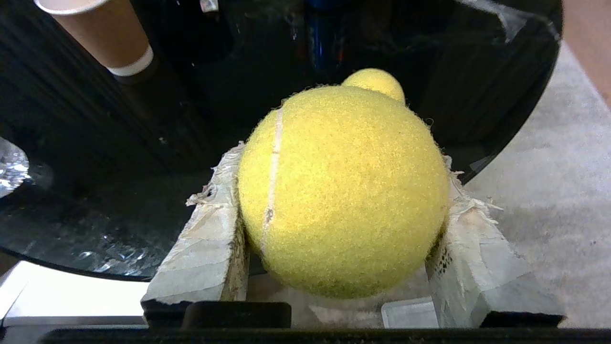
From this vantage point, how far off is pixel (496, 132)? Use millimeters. 320 millimeters
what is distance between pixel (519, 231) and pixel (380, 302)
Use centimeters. 35 centimeters
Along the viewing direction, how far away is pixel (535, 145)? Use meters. 0.78 meters
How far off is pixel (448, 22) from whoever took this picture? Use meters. 0.39 meters
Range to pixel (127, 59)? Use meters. 0.36 meters
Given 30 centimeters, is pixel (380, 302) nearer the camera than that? no
